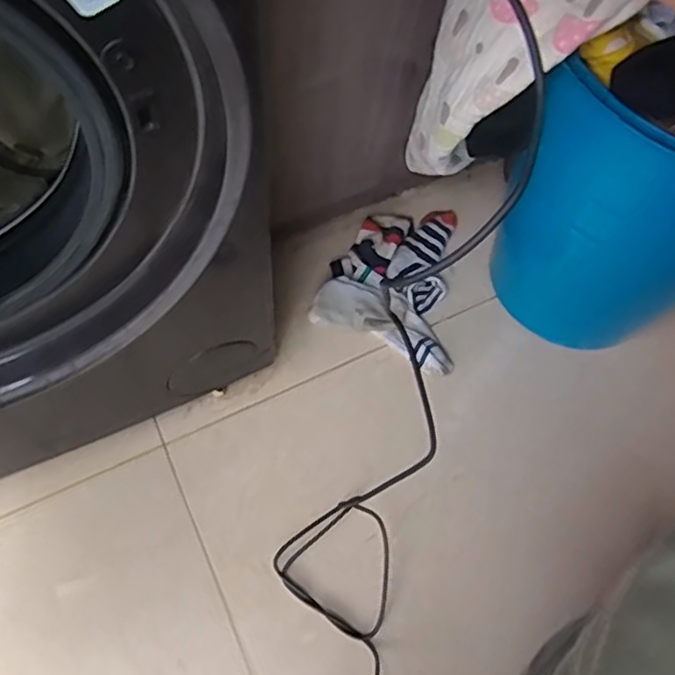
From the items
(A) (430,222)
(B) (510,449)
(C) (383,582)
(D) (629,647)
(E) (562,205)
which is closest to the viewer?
(D) (629,647)

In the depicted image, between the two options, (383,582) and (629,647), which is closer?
(629,647)

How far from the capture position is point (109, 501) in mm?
764

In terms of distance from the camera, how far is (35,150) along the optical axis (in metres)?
0.581

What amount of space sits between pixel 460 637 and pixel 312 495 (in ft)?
0.740

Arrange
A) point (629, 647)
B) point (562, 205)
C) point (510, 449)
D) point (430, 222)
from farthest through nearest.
point (430, 222) > point (510, 449) > point (562, 205) > point (629, 647)

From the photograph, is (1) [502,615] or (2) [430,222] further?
(2) [430,222]

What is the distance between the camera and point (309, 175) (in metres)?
0.797

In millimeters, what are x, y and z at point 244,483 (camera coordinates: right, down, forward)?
(-115, 179, 794)

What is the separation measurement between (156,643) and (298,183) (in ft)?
1.821

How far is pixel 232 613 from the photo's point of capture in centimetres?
72.6

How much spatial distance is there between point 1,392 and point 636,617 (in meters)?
0.564

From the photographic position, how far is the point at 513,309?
89.9 cm

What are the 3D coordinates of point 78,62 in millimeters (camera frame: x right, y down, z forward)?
(-161, -171, 377)

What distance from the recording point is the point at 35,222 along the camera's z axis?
537mm

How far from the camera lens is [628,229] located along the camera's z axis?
0.622 meters

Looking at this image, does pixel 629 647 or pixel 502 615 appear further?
pixel 502 615

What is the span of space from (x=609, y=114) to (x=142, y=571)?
0.671 metres

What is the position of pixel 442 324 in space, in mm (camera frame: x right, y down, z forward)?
(148, -20, 894)

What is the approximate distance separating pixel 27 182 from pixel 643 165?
0.564 metres

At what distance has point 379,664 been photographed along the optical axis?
715 millimetres

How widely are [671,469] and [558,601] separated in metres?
0.220

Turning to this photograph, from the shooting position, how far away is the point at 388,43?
67.3cm
